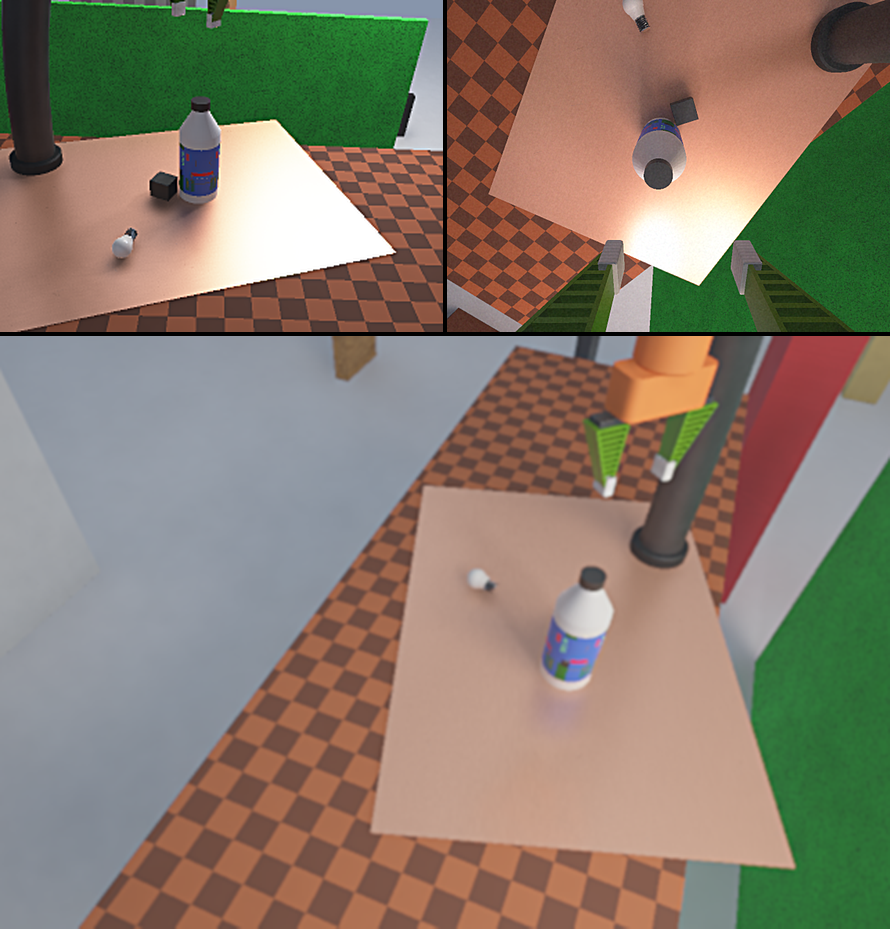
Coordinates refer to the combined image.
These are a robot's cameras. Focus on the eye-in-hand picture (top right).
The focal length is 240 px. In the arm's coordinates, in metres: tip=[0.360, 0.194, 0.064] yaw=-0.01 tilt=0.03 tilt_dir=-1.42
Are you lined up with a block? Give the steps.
Block: pixel (684, 110)
Spot straight below the gripper: (672, 175)
Gap right in the image ≈ 0.022 m
Gap up in the image ≈ 0.047 m
Image right, in the arm's axes = (cos(yaw), sin(yaw)) = (cos(-0.01), sin(-0.01)) = (1.000, -0.010)
Image up, in the arm's axes = (-sin(yaw), cos(yaw)) = (0.010, 1.000)
Move = gap right × image right + gap up × image up = 0.022 × (1.000, -0.010) + 0.047 × (0.010, 1.000) = (0.022, 0.047) m
Goal = tip + move = (0.360, 0.194) + (0.022, 0.047) = (0.382, 0.241) m
Distance to move = √(0.022² + 0.047²) = 0.052 m
Lined up (within 0.02 m)? 0.052 ≥ 0.02, so no
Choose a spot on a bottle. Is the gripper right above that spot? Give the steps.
Bottle: pixel (659, 153)
Spot straight below the gripper: (672, 175)
Gap right in the image ≈ -0.013 m
Gap up in the image ≈ 0.017 m
Image right, in the arm's axes = (cos(yaw), sin(yaw)) = (cos(-0.01), sin(-0.01)) = (1.000, -0.010)
Image up, in the arm's axes = (-sin(yaw), cos(yaw)) = (0.010, 1.000)
Move = gap right × image right + gap up × image up = -0.013 × (1.000, -0.010) + 0.017 × (0.010, 1.000) = (-0.013, 0.017) m
Goal = tip + move = (0.360, 0.194) + (-0.013, 0.017) = (0.347, 0.211) m
Distance to move = √((-0.013)² + 0.017²) = 0.021 m
Lined up (within 0.02 m)? 0.021 ≥ 0.02, so no
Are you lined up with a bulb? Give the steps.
Bulb: pixel (636, 13)
Spot straight below the gripper: (672, 175)
Gap right in the image ≈ -0.046 m
Gap up in the image ≈ 0.175 m
Image right, in the arm's axes = (cos(yaw), sin(yaw)) = (cos(-0.01), sin(-0.01)) = (1.000, -0.010)
Image up, in the arm's axes = (-sin(yaw), cos(yaw)) = (0.010, 1.000)
Move = gap right × image right + gap up × image up = -0.046 × (1.000, -0.010) + 0.175 × (0.010, 1.000) = (-0.044, 0.175) m
Goal = tip + move = (0.360, 0.194) + (-0.044, 0.175) = (0.316, 0.369) m
Distance to move = √((-0.044)² + 0.175²) = 0.180 m
Lined up (within 0.02 m)? 0.180 ≥ 0.02, so no
